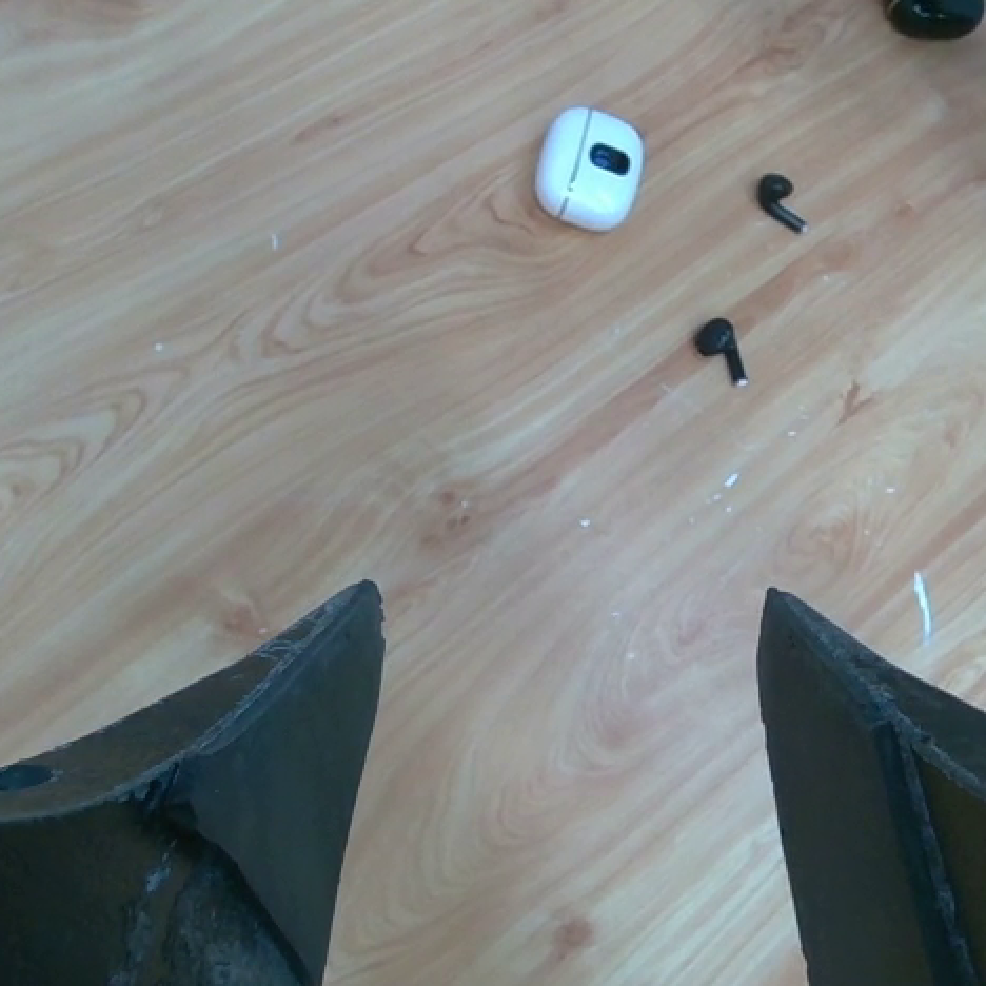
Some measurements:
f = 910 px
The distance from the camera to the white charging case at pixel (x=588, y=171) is 39.4 centimeters.
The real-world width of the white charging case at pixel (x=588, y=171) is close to 4.4 centimeters.
